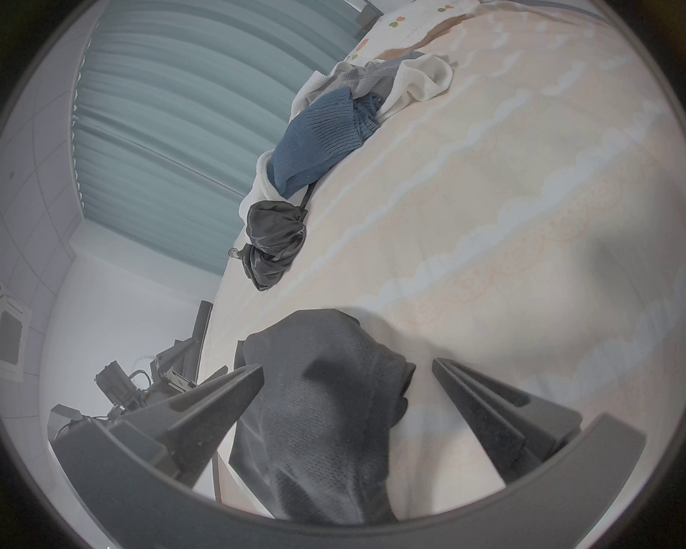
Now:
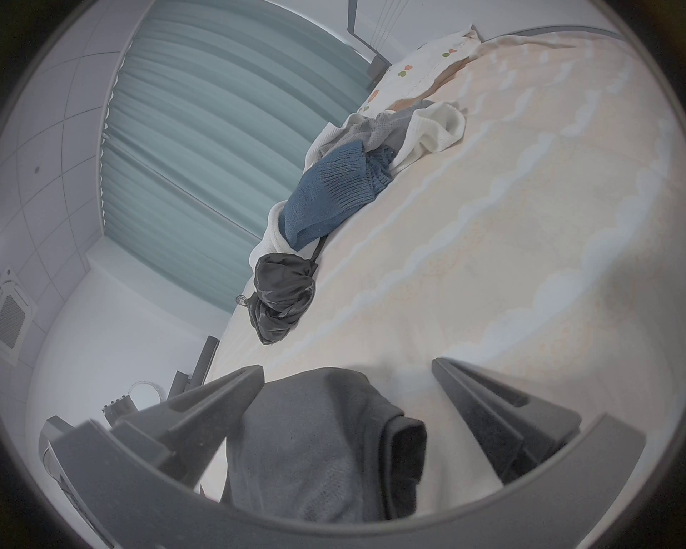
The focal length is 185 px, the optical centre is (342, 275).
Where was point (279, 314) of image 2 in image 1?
[273, 258]
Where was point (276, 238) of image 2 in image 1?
[266, 187]
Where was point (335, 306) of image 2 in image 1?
[326, 243]
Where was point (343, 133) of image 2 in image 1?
[331, 81]
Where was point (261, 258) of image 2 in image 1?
[252, 206]
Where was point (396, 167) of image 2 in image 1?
[383, 114]
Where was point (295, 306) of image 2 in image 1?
[288, 249]
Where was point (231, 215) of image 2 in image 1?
[213, 175]
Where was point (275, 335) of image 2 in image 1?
[270, 278]
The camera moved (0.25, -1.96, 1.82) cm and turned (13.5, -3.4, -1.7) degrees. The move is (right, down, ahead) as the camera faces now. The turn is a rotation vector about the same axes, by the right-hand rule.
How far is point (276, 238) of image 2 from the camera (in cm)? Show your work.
In image 1: (266, 187)
Lens distortion: too large to triangulate
Depth ≈ 28.0 cm
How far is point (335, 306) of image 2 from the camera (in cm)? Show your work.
In image 1: (326, 243)
Lens distortion: small
Without the rotation = (326, 243) rotated by (-13.5, 3.4, 1.7) degrees = (337, 287)
Disparity in y = 287 - 306 = -19 px
Pixels from centre = 287 - 275 = 12 px
Depth = (focal length × move down - pixels from centre × move ahead) / disparity = (185 × (-1.96) - 12 × 1.82) / (-19) = (-362.6 - 21.84) / (-19) = -384.44 / (-19) = 20.2 cm
